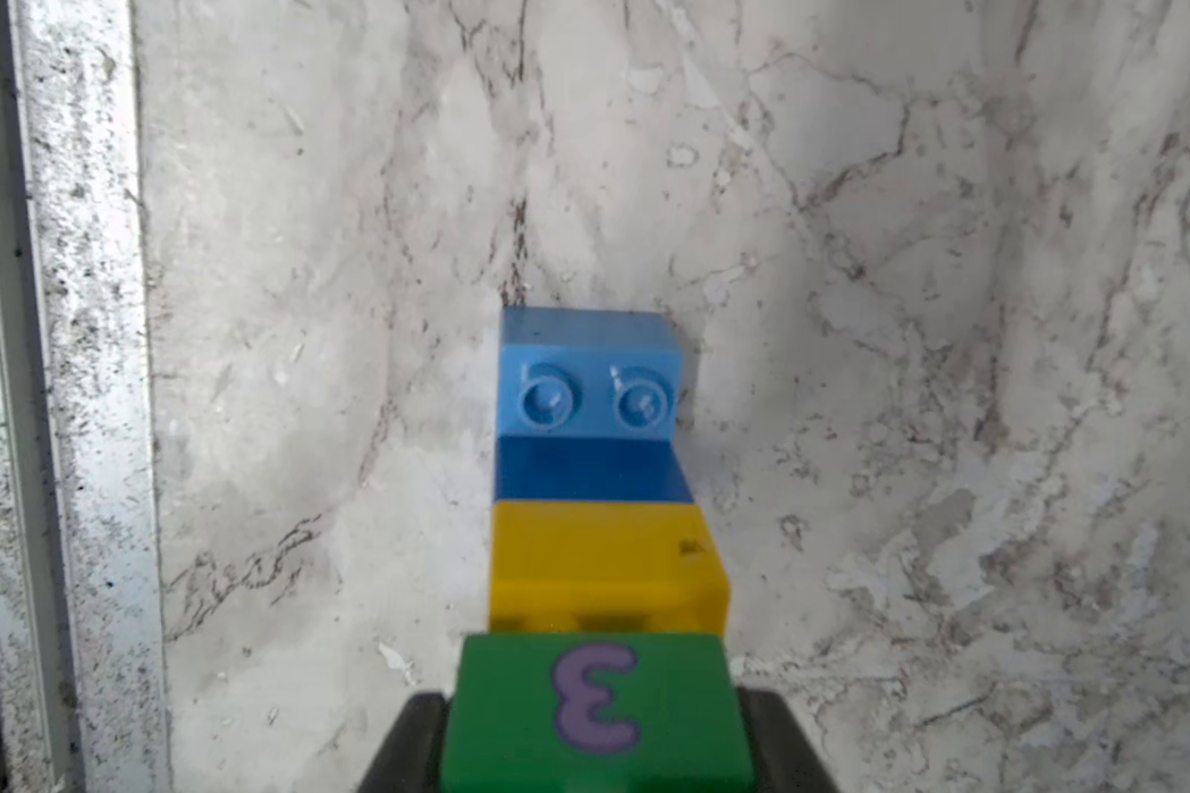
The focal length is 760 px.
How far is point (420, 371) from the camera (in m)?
0.149
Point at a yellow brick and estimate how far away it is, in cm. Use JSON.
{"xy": [596, 567], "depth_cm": 10.6}
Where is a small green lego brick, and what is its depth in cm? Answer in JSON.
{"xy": [596, 752], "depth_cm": 7.9}
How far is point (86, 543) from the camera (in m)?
0.172
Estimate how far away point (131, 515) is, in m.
0.171
